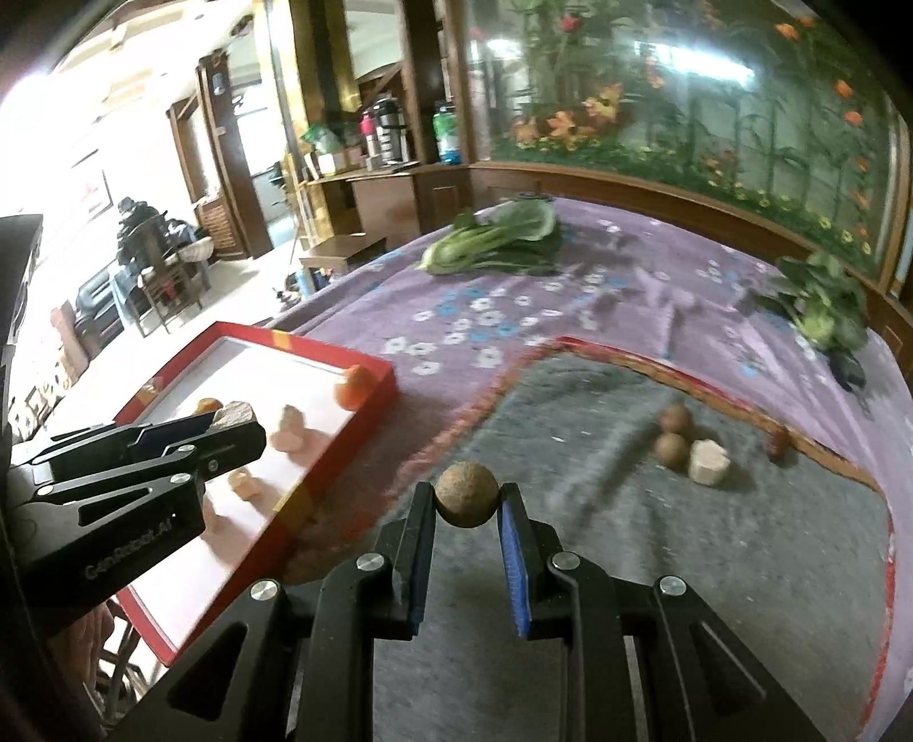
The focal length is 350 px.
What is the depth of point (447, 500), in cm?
11.2
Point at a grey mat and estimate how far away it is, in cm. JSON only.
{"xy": [742, 560], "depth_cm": 14.6}
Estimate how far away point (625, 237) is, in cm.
47.6
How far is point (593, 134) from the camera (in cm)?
94.8
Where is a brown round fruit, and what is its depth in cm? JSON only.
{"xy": [467, 494], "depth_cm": 11.1}
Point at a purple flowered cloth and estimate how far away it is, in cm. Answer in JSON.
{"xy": [485, 319], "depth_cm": 33.9}
